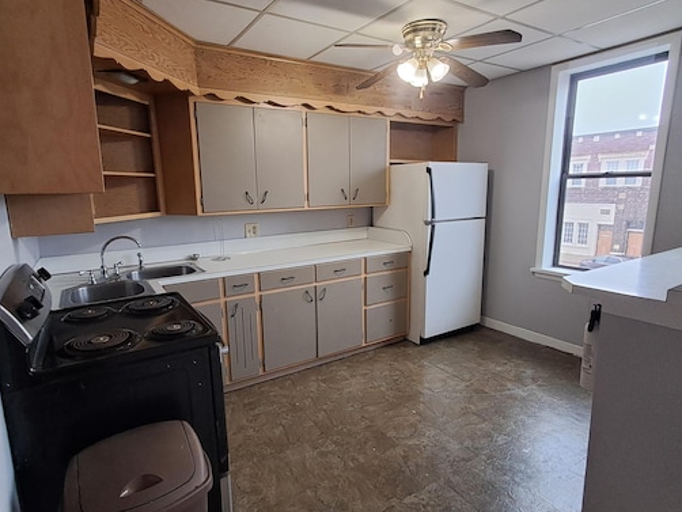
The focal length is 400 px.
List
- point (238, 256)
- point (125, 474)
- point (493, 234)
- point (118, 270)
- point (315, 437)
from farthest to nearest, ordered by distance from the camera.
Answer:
point (493, 234) → point (238, 256) → point (118, 270) → point (315, 437) → point (125, 474)

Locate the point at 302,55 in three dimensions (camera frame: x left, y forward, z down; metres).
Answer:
(0.30, 3.00, -1.52)

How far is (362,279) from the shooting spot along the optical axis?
133 inches

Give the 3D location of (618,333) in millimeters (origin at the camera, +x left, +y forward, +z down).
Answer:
(-1026, 1520, 289)

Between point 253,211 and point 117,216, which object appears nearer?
point 117,216

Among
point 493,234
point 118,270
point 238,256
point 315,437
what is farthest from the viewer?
point 493,234

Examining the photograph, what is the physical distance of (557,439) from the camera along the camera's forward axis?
2.33 meters

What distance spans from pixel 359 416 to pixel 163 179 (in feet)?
7.15

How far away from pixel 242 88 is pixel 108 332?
2.08 meters

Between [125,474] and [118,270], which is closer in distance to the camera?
[125,474]

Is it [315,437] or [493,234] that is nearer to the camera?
[315,437]

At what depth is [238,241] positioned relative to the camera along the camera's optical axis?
3325 mm

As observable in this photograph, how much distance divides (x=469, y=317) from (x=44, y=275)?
3.45m

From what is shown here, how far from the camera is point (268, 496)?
1873 millimetres

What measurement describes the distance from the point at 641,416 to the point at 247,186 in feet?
8.53

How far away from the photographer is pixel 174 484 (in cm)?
105

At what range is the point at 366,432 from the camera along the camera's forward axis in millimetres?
2373

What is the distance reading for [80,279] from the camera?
252cm

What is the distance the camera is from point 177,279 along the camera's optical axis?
8.29ft

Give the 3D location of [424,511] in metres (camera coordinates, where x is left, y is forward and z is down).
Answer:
(-0.38, 1.80, 1.16)

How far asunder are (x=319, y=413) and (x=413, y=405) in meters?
0.63

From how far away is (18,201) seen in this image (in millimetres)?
1643

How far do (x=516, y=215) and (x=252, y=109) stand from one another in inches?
100
